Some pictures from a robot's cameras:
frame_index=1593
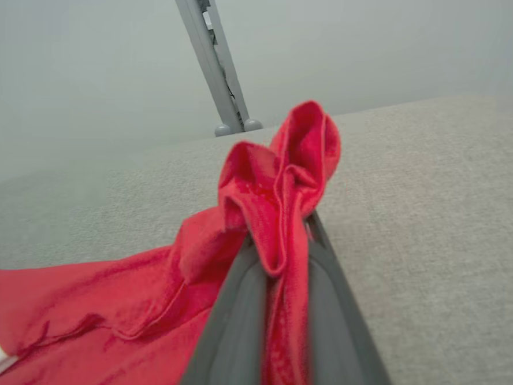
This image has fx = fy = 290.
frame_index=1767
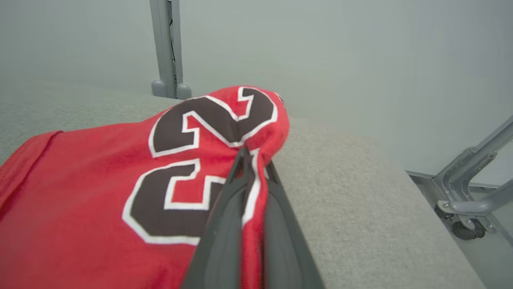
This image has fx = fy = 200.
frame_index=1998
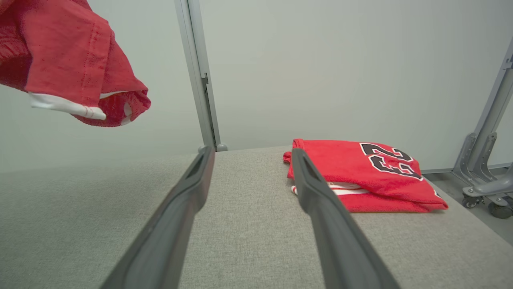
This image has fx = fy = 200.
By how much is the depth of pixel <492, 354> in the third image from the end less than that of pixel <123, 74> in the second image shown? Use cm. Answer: 41.5 centimeters.
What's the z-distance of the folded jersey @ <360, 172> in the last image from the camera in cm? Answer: About 28.6 centimeters.
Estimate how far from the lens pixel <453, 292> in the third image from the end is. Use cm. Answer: About 13.6 centimeters.
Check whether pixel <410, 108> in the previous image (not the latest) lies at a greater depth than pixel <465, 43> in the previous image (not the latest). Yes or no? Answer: Yes.
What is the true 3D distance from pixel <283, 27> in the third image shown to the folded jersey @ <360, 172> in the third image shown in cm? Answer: About 47.7 centimeters.
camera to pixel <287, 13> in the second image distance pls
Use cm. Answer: About 42.6 centimeters.
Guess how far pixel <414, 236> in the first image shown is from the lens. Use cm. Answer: About 16.7 centimeters.
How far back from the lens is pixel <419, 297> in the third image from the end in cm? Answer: About 13.9 centimeters.
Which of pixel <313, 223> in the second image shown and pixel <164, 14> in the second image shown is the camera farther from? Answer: Pixel <164, 14> in the second image shown.
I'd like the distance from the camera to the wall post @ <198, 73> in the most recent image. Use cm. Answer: About 62.8 centimeters.
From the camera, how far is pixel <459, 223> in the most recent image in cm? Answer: About 23.2 centimeters.
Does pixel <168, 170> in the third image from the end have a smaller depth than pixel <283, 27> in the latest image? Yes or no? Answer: Yes.
